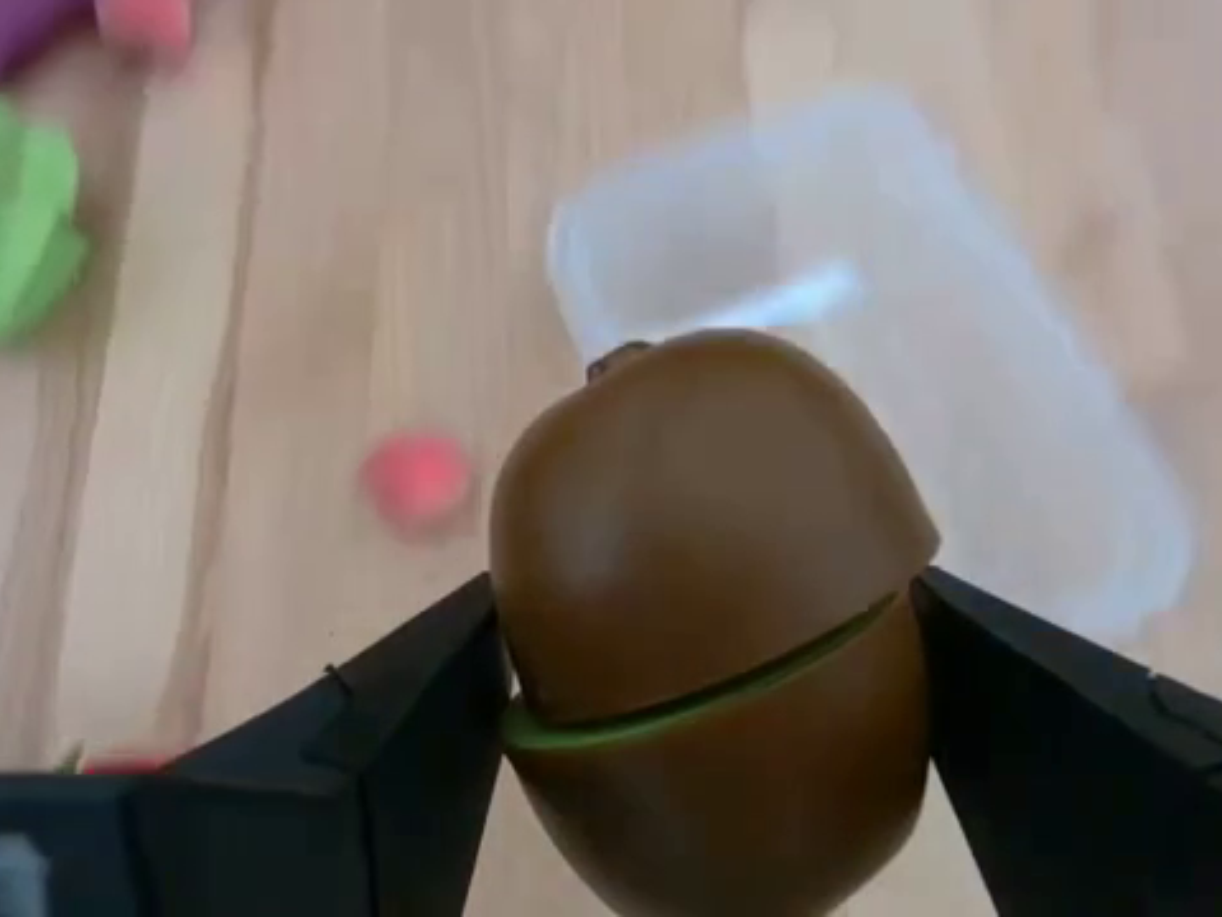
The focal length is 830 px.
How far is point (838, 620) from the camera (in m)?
0.084
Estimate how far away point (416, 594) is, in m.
0.257
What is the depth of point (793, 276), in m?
0.289
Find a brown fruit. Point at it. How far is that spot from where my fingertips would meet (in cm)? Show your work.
Where the fingertips would meet: pixel (705, 604), depth ≈ 10.9 cm
Brown fruit: pixel (711, 523), depth ≈ 8.3 cm
Ahead = object depth - fingertip depth = 8.3 - 10.9 = -2.6 cm
Right of the fingertips ≈ -0.2 cm
Down from the fingertips ≈ -1.2 cm
Straight-line distance = √(ahead² + right² + down²) = √((-2.6)² + (-0.2)² + (-1.2)²) = 2.9 cm
